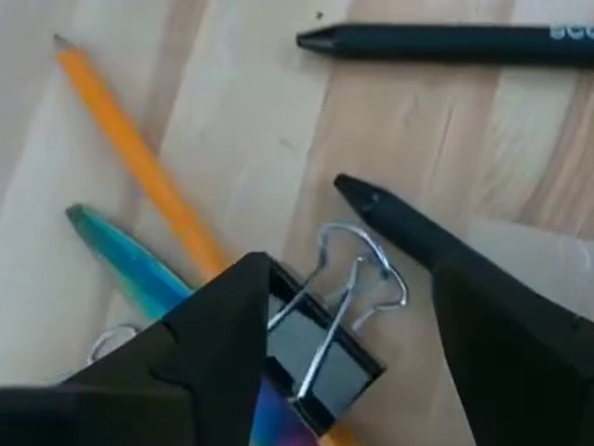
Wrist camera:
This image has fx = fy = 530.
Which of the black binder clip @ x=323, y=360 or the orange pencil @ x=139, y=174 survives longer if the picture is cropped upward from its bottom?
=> the orange pencil
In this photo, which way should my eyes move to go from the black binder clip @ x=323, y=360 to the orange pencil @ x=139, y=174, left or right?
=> left
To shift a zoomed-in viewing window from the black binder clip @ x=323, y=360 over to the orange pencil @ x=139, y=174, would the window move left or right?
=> left
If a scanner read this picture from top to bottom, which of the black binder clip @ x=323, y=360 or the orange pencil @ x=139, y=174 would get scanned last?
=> the black binder clip
